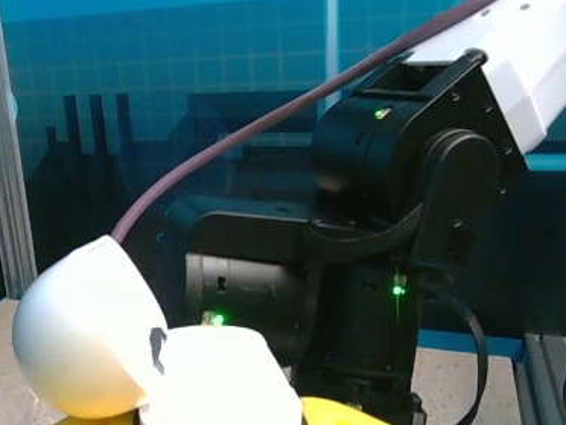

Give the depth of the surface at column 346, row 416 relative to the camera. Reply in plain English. I'd say 3.2 inches.
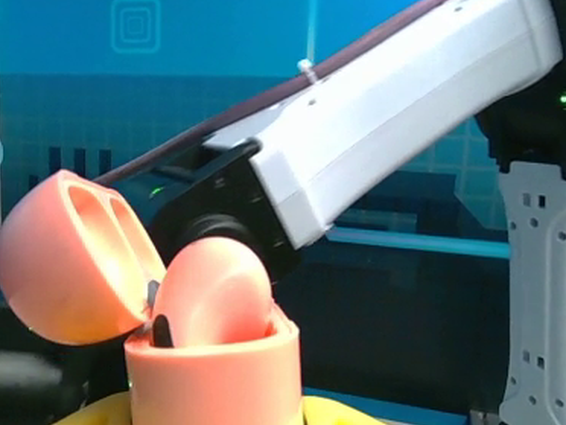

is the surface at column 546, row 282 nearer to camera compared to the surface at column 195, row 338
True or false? false
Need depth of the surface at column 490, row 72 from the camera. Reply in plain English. The depth is 11.9 inches.
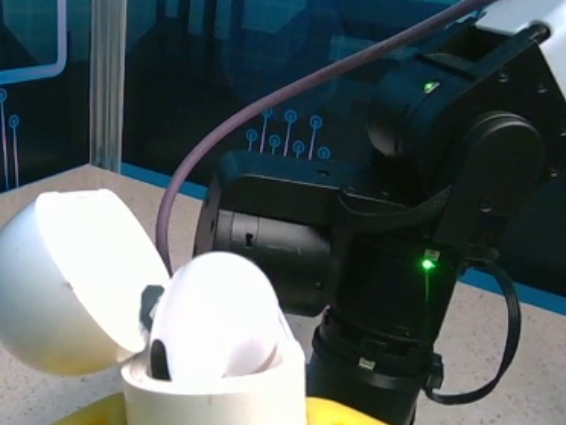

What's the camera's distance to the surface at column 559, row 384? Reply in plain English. About 21.6 inches.
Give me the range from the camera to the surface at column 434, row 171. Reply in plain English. Roughly 9.8 inches.
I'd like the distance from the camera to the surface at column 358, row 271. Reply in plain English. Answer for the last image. Approximately 11.0 inches.
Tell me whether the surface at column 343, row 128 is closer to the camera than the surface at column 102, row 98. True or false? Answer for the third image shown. true
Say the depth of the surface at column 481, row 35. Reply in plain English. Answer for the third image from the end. It's about 10.5 inches away.
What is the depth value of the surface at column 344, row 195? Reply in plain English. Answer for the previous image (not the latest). Somewhere near 10.7 inches.
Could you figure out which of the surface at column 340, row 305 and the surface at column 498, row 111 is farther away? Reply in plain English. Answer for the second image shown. Farther: the surface at column 340, row 305
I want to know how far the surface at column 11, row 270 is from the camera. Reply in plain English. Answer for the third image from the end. 35.2 inches from the camera.
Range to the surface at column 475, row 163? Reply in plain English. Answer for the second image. I'd say 28.6 inches.
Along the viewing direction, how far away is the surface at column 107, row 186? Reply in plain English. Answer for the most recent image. It's 32.8 inches away.
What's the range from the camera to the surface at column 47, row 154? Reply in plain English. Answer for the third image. 33.8 inches, roughly.
